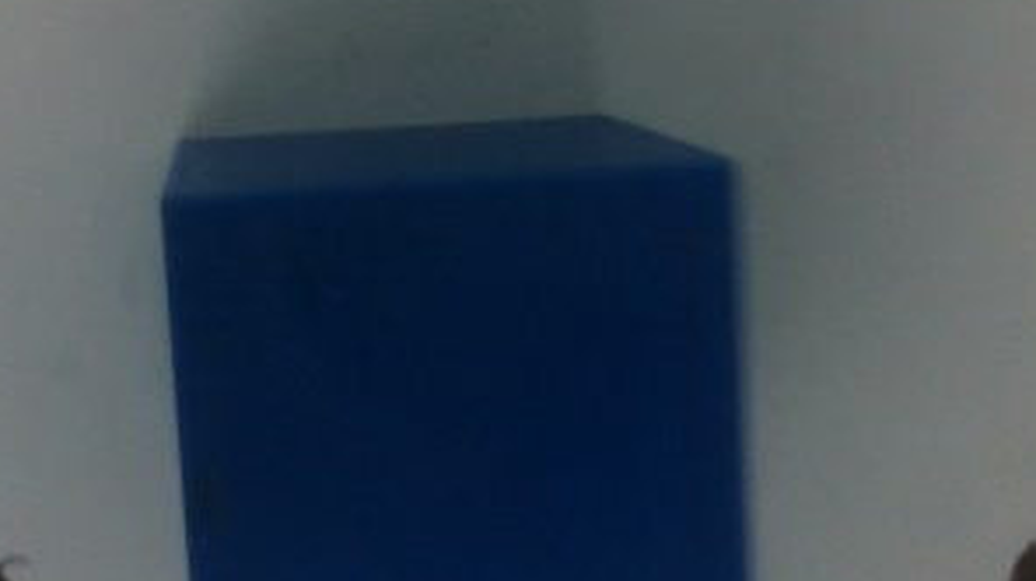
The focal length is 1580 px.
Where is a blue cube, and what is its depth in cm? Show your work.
Location: (463, 446)
Opposite edges: (181, 459), (744, 419)
Apparent size = √((744 - 181)² + (459 - 419)²) = 564 px
Actual size ≈ 5.2 cm
Depth = focal length · actual size / apparent size = 1580 · 5.2 / 564 = 14.6 cm
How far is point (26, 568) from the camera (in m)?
0.185
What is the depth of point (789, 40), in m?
0.188
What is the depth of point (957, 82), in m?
0.193
